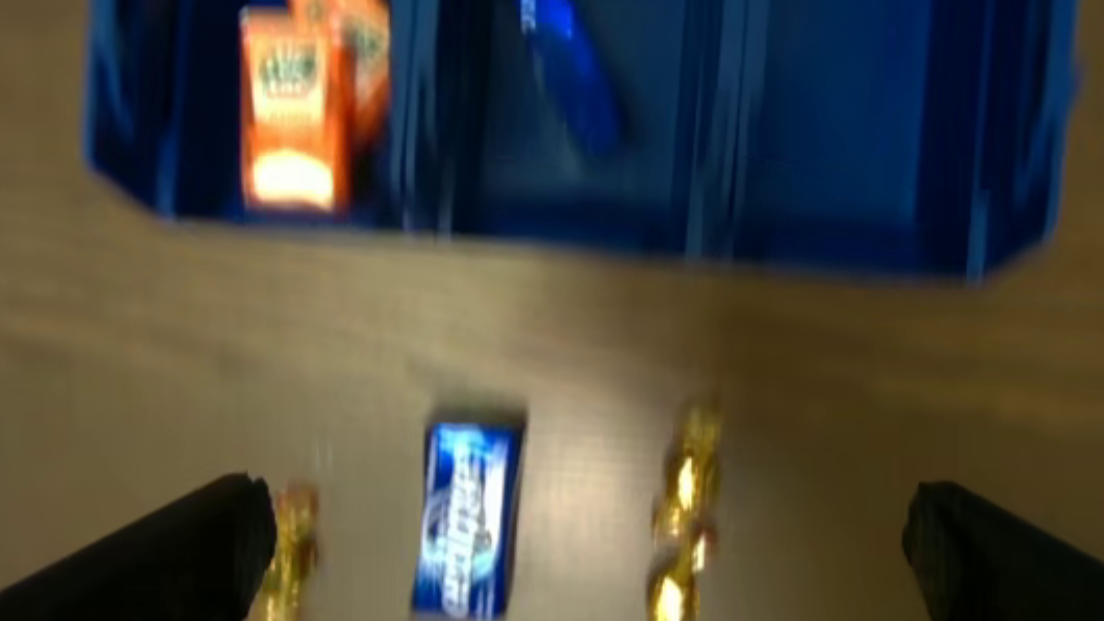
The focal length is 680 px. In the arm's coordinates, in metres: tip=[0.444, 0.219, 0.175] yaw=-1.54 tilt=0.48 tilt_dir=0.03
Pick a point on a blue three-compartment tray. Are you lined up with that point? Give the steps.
Blue three-compartment tray: pixel (830, 26)
Going straight down, the gripper lands at: (600, 335)
Gap right in the picture ≈ 0.093 m
Gap up in the picture ≈ 0.131 m
Picture right, in the arm's axes = (cos(yaw), sin(yaw)) = (cos(-1.54), sin(-1.54)) = (0.031, -1.000)
Picture up, in the arm's axes = (-sin(yaw), cos(yaw)) = (1.000, 0.031)
Move = gap right * picture right + gap up * picture up = 0.093 * (0.031, -1.000) + 0.131 * (1.000, 0.031) = (0.134, -0.089) m
New position = tip + move = (0.444, 0.219) + (0.134, -0.089) = (0.578, 0.130) m
Length of the move = sqrt(0.134^2 + (-0.089)^2) = 0.161 m
Lined up (within 0.02 m)? 0.161 >= 0.02, so no
